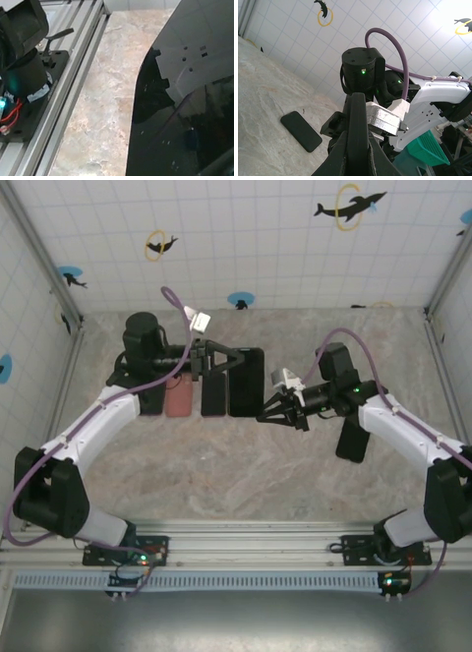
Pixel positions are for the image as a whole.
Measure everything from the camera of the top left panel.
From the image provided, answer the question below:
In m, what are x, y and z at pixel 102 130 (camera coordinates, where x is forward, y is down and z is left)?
(0.432, 0.056, 0.018)

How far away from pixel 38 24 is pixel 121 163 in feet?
0.689

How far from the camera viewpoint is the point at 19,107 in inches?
18.72

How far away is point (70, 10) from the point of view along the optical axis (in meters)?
0.718

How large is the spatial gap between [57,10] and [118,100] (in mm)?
340

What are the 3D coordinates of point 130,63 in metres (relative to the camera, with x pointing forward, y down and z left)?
(0.539, -0.040, -0.023)

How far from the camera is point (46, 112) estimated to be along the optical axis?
0.477 meters

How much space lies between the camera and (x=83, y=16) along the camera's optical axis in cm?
68.9

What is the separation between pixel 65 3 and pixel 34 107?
34.7cm

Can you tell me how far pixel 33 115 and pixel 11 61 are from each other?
0.084 meters

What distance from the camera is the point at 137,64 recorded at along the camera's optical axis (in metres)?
0.532

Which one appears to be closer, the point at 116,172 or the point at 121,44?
the point at 116,172

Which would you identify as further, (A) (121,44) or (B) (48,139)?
(A) (121,44)

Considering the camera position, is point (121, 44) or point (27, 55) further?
point (121, 44)

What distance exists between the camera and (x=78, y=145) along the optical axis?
0.419 m

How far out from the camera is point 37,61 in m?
0.472

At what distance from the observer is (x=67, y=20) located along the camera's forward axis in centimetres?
68.5
